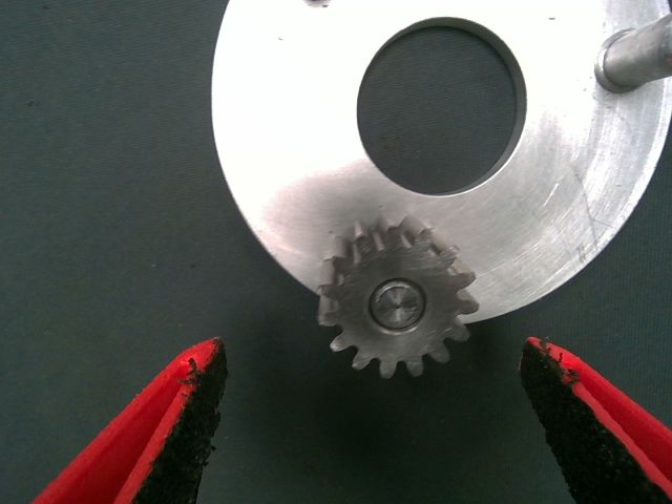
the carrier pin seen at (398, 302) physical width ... 1.4 cm
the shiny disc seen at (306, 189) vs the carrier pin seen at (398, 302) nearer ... The carrier pin
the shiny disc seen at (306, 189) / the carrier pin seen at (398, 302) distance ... 4.7 cm
